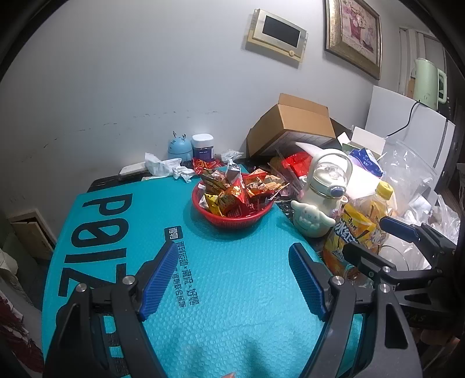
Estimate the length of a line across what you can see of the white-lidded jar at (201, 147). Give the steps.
True size ≈ 6.8 cm
Edges: (192, 147), (213, 147)
Size in pixels = 213 − 192 = 21 px
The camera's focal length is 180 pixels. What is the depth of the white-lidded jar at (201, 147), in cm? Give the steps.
Depth = focal length × true size / size in pixels = 180 × 6.8 / 21 = 58.3 cm
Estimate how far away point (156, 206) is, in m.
0.42
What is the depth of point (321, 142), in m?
0.54
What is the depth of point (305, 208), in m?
0.33
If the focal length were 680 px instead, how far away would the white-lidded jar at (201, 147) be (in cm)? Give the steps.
Depth = focal length × true size / size in pixels = 680 × 6.8 / 21 = 220.2 cm
